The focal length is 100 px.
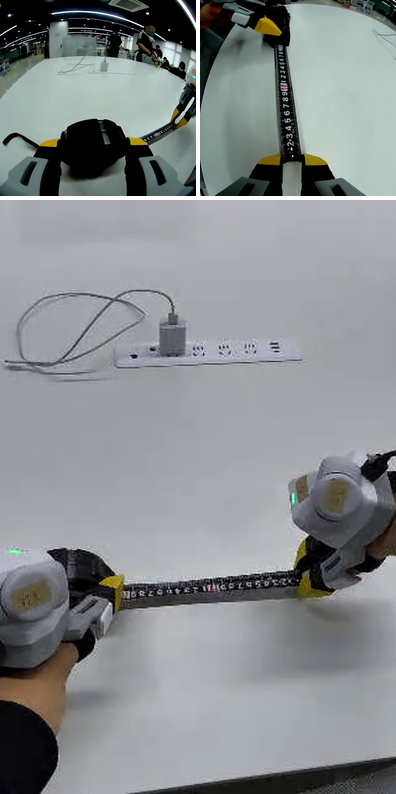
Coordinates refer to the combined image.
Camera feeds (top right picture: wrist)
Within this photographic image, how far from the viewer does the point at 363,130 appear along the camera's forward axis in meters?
0.131

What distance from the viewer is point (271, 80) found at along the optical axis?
163mm

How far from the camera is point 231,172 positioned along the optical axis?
10.4cm

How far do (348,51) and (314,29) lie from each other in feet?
0.335

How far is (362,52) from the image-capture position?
7.63 inches

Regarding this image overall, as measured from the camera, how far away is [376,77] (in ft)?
0.550

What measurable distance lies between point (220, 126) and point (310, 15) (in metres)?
0.382

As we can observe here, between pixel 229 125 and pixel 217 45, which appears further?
pixel 217 45

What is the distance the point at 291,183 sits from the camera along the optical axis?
10.4cm

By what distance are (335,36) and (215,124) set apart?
0.320 metres

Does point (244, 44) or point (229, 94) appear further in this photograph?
point (244, 44)

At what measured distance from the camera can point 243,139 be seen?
0.417ft

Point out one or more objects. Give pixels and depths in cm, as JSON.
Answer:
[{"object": "blade", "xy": [283, 101], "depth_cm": 13.1}]

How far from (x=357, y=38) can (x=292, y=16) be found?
0.675ft

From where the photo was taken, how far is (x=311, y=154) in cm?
12.0

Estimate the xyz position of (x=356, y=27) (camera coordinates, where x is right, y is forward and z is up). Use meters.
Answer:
(0.196, 0.242, 0.234)

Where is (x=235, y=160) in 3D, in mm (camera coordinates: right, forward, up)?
(-94, 113, -93)

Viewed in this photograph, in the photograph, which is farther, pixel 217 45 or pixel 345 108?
pixel 217 45
